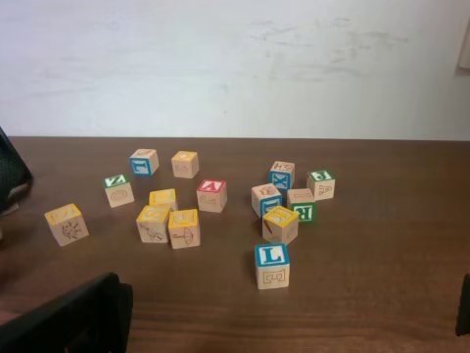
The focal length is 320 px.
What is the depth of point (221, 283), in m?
0.312
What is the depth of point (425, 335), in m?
0.266
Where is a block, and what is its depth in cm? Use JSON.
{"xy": [68, 226], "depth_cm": 35.2}
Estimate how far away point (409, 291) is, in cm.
30.7
